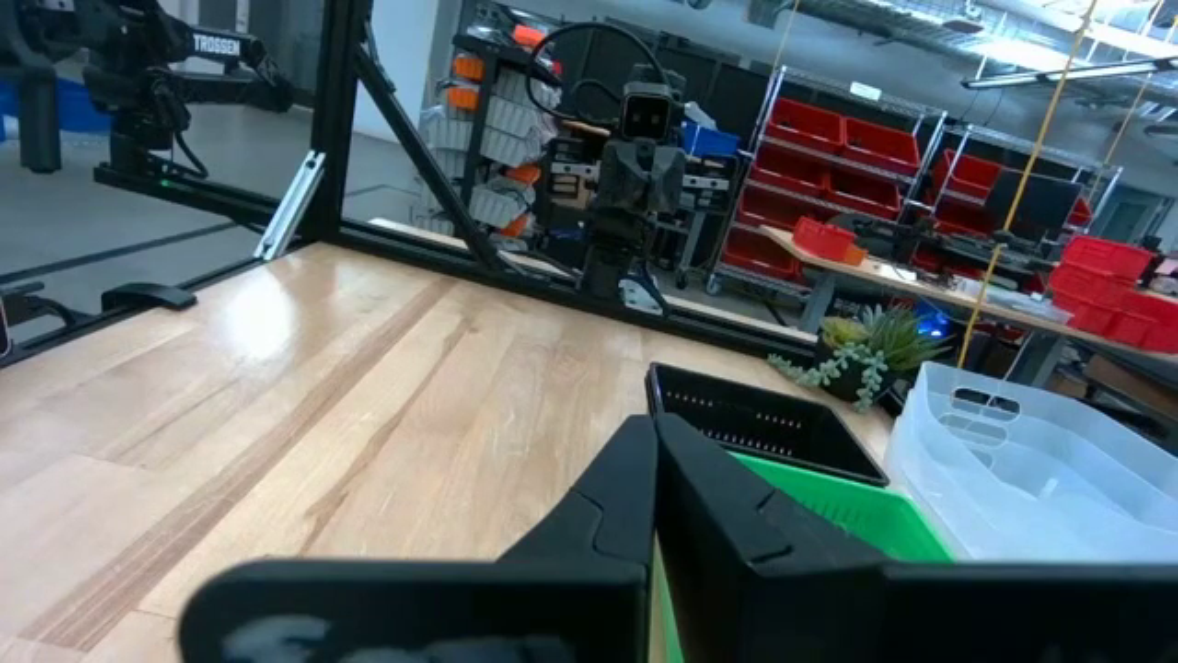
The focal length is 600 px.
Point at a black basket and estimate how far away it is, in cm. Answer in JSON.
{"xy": [775, 426], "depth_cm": 47.9}
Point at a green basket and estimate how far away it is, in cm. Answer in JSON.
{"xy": [873, 512], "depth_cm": 35.5}
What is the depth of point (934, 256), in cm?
351.5
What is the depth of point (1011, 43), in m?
4.058
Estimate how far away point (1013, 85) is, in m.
4.179
